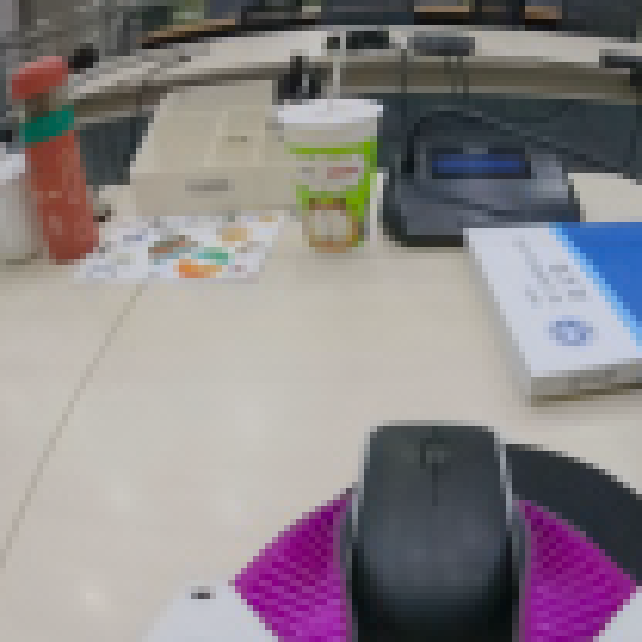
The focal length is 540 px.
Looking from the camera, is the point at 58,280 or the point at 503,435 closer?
the point at 503,435

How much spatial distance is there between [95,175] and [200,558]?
2.307 m

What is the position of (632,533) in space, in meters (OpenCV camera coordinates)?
(0.160, 0.117, 0.237)

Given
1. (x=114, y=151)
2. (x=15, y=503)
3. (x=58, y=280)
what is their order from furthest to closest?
(x=114, y=151)
(x=58, y=280)
(x=15, y=503)

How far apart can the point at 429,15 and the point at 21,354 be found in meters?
3.321

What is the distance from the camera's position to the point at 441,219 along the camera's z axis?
50.5 cm

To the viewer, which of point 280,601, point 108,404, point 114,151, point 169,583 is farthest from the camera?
point 114,151

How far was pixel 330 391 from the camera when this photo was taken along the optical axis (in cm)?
36.5

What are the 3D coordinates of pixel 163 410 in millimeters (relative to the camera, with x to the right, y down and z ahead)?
(-112, 62, 365)

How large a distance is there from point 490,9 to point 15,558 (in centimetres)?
293.4

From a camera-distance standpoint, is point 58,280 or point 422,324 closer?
point 422,324

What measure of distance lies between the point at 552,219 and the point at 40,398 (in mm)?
500

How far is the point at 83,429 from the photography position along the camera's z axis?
1.168 feet

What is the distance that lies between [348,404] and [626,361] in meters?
0.188

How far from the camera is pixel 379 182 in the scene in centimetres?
64.8

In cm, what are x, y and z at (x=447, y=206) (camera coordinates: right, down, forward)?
(12.2, -11.3, 51.3)

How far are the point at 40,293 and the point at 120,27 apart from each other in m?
5.119

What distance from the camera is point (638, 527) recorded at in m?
0.239

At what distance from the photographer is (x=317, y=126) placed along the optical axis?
1.409 ft

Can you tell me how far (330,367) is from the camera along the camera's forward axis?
0.385 m

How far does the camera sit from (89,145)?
2120 mm

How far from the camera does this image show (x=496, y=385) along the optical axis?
35.1cm

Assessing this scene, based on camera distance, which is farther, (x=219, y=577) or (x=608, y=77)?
(x=608, y=77)
